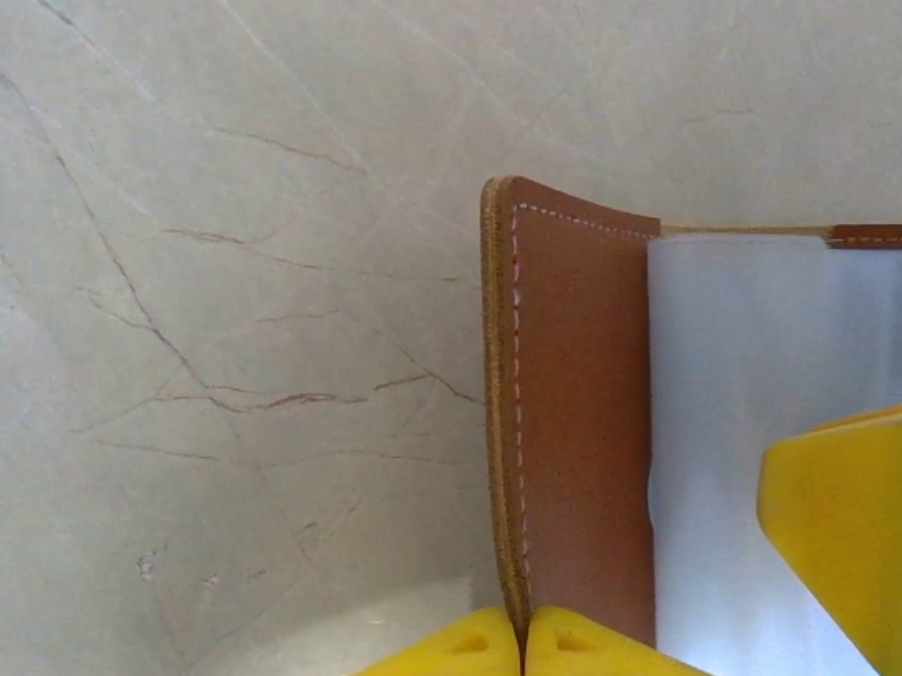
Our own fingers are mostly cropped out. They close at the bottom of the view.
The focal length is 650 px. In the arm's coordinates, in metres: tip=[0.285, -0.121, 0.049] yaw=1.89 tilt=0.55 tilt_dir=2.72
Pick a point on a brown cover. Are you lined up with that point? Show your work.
Brown cover: at (565, 289)
Spot straight below the gripper: (455, 579)
Gap right in the image: about 0.015 m
Gap up in the image: about 0.053 m
Image right, in the arm's axes = (cos(yaw), sin(yaw)) = (cos(1.89), sin(1.89)) = (-0.314, 0.949)
Image up, in the arm's axes = (-sin(yaw), cos(yaw)) = (-0.949, -0.314)
Move = gap right * image right + gap up * image up = 0.015 * (-0.314, 0.949) + 0.053 * (-0.949, -0.314) = (-0.055, -0.002) m
New position = tip + move = (0.285, -0.121) + (-0.055, -0.002) = (0.230, -0.123) m
Distance to move = sqrt((-0.055)^2 + (-0.002)^2) = 0.055 m
Lined up (within 0.02 m)? 0.055 >= 0.02, so no
